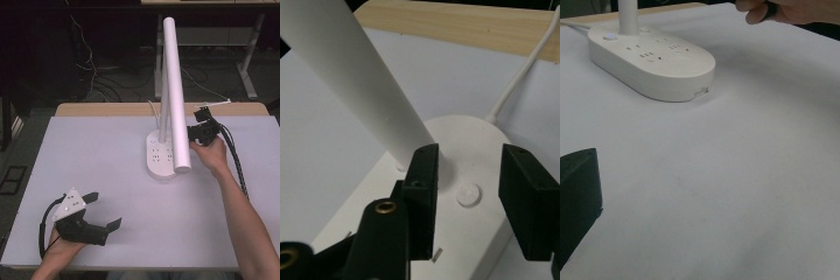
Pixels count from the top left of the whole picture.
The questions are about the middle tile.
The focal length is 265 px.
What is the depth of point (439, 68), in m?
0.267
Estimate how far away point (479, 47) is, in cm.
26.2
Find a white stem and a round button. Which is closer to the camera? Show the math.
White stem: pixel (350, 73), depth ≈ 8.6 cm
Round button: pixel (468, 195), depth ≈ 14.8 cm
Depths: 8.6 < 14.8
Closer to the camera: white stem
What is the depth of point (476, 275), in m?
0.134
